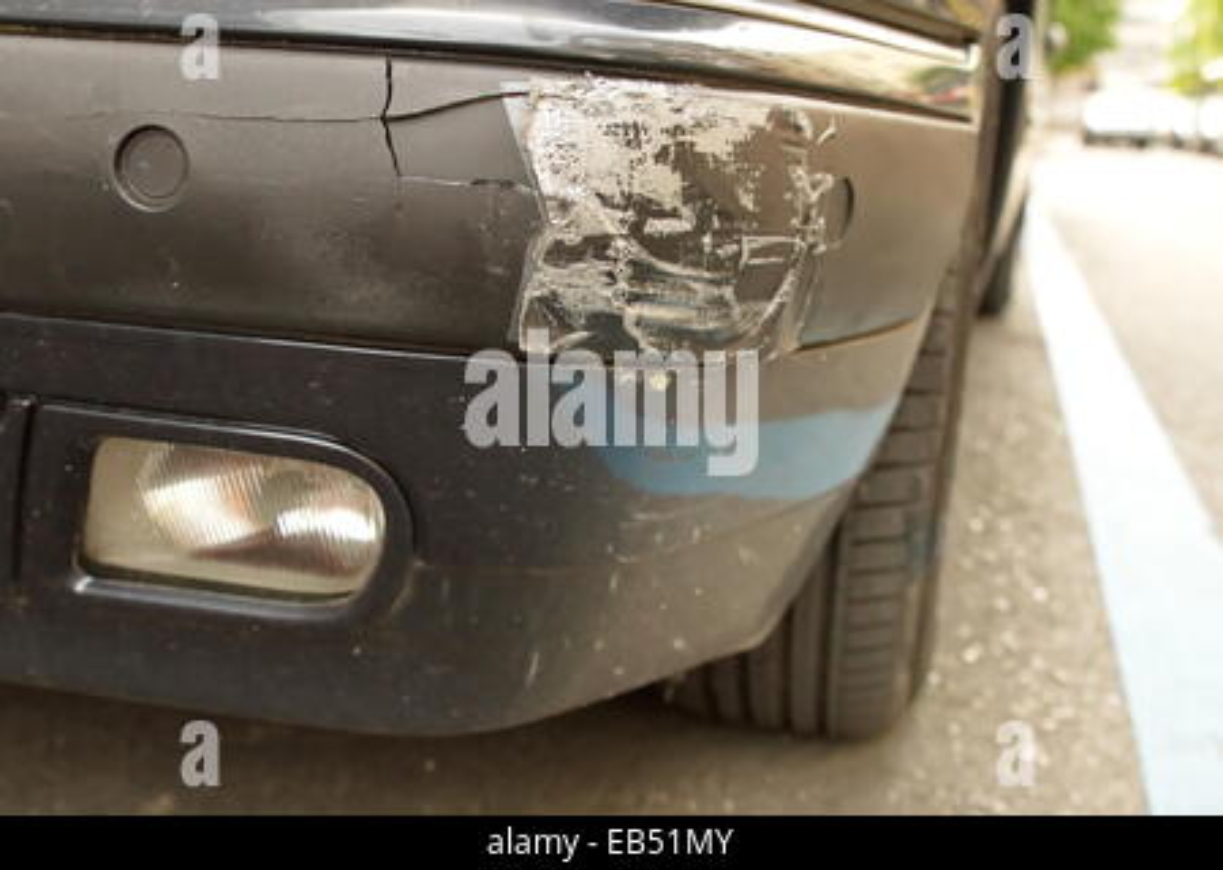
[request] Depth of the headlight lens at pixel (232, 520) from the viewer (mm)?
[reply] About 1125 mm
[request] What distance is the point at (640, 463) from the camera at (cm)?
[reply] About 108.4 cm
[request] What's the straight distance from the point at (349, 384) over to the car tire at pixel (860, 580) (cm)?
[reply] About 49.1 cm
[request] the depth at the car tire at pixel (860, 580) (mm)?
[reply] About 1401 mm
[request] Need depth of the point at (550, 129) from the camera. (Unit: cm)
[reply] About 101.7 cm
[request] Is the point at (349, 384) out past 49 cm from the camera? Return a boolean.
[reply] True
